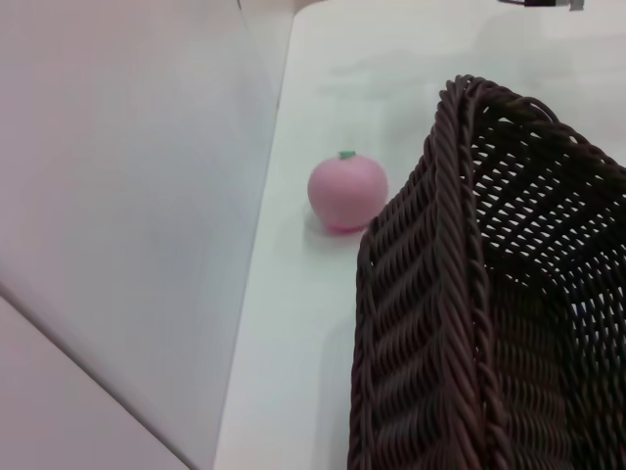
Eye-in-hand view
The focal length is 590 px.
> How far away from the viewer does the peach seen at <346, 194> sit?
[A] 45.6cm [B] 23.5cm
A
> Out of the surface at <595, 446> and the surface at <23, 76>, which one is the farther away?
[A] the surface at <595, 446> [B] the surface at <23, 76>
A
> Tell me how far into the scene the surface at <171, 424> sits, measured from the camera.
[A] 57.6cm [B] 34.5cm
B
> Quick check: how far is the surface at <171, 424> from the peach seen at <346, 194>?
[A] 32.7cm [B] 20.9cm
B
> In this picture, how far from the camera is the surface at <27, 20>?
[A] 10.5cm [B] 26.5cm [C] 6.6cm [D] 16.6cm
B
